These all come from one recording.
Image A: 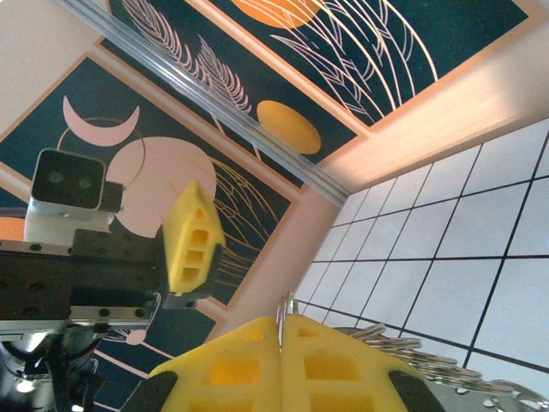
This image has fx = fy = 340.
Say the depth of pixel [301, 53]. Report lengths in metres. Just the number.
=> 0.579
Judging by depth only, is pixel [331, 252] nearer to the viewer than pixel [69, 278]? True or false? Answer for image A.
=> false
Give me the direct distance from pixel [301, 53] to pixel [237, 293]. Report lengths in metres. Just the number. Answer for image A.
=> 0.539
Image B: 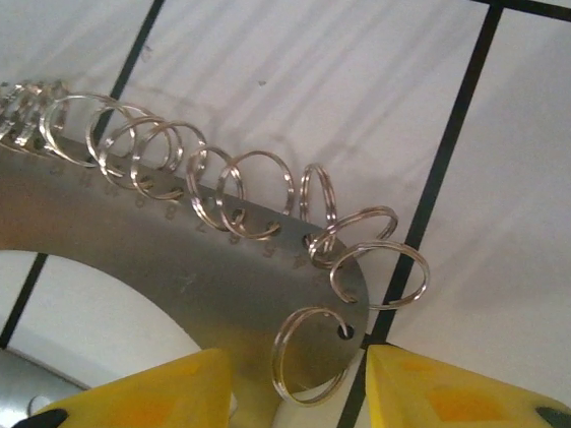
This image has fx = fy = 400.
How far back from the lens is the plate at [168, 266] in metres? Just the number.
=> 0.112
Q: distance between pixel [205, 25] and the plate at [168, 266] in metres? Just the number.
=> 0.075
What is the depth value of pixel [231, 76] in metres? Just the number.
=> 0.121
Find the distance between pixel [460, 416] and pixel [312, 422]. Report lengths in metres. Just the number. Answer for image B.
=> 0.040
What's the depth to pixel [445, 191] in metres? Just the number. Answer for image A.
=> 0.506
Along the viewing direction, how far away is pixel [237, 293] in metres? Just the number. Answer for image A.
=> 0.812
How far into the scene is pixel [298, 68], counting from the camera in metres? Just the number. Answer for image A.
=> 0.611
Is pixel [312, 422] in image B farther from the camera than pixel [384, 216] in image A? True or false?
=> false
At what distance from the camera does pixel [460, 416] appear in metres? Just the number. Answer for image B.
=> 0.072
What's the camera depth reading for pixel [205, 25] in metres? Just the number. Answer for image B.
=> 0.126
